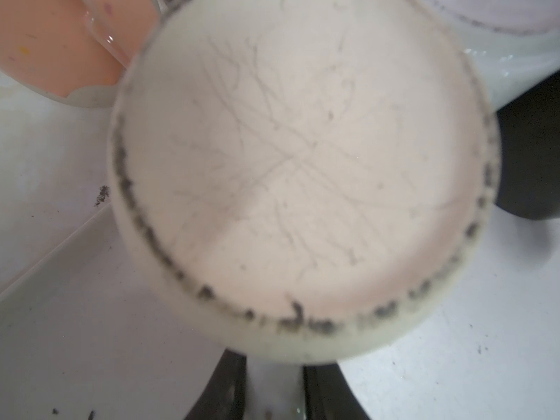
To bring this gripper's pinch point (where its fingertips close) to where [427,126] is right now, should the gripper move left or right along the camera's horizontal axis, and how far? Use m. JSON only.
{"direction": "right", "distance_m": 0.031}

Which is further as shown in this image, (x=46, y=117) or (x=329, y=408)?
(x=46, y=117)

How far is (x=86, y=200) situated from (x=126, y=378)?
91 mm

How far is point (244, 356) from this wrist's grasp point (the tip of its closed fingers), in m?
0.016

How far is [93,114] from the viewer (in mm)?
141

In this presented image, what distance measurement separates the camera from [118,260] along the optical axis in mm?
125

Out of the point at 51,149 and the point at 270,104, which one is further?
the point at 51,149

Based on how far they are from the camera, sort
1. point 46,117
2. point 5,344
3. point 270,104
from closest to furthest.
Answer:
point 270,104 → point 5,344 → point 46,117

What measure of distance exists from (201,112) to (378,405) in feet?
0.477

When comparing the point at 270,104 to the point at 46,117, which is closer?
the point at 270,104

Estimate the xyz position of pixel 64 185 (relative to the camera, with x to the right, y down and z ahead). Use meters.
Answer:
(-0.125, -0.013, 0.133)

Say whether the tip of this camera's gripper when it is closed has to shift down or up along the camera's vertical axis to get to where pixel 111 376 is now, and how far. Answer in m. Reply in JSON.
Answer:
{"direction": "down", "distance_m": 0.029}

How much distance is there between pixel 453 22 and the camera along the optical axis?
0.063 m

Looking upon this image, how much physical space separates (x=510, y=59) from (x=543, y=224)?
0.410ft

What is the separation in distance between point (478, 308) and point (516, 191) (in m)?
0.060

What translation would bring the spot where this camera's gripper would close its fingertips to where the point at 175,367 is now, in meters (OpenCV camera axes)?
(-0.050, 0.026, 0.023)

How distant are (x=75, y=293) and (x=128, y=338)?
1.42 inches

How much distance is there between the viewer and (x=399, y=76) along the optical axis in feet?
0.156

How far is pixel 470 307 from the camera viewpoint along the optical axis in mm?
128

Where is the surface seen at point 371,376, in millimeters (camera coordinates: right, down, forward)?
(46, 78, 122)

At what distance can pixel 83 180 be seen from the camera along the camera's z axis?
0.134m

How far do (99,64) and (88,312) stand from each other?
115mm

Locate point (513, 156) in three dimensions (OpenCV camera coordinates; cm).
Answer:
(11.5, -2.5, 11.7)

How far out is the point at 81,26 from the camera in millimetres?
93

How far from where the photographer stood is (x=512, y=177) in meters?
0.122

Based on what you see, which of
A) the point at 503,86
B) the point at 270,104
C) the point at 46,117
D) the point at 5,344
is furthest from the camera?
the point at 46,117

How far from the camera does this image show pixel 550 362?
0.410 feet
